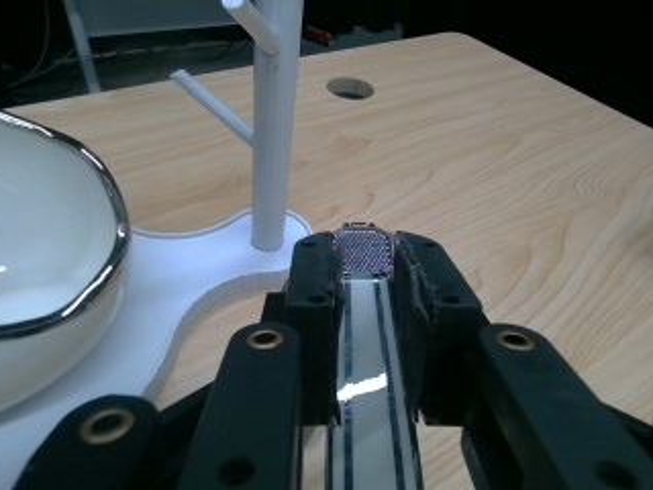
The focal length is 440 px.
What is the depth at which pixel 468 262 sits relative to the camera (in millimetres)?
297

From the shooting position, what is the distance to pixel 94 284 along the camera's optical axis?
168mm

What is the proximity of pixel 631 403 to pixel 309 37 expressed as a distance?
2.16 metres

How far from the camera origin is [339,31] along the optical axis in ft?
7.22

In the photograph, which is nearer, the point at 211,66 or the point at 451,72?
the point at 451,72

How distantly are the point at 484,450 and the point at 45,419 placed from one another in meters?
0.19

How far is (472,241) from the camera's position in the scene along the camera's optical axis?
312 mm

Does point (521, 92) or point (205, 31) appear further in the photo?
point (205, 31)

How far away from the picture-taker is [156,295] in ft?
0.77

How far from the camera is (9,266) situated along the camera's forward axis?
21.6cm

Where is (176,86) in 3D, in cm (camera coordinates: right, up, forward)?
(-14.4, 15.2, 42.0)

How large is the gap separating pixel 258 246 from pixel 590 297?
0.707ft

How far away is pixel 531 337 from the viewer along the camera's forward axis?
72mm

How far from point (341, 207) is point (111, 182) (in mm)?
166

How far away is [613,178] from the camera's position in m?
0.39

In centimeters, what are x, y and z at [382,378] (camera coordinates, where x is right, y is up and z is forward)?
(1.0, -2.4, 8.0)

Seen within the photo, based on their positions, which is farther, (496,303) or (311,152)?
(311,152)

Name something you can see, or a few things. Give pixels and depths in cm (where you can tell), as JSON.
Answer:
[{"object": "white stand", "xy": [272, 123], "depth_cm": 20.3}, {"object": "flat metal band", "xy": [368, 358]}, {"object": "silver strip", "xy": [374, 407], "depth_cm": 7.5}]
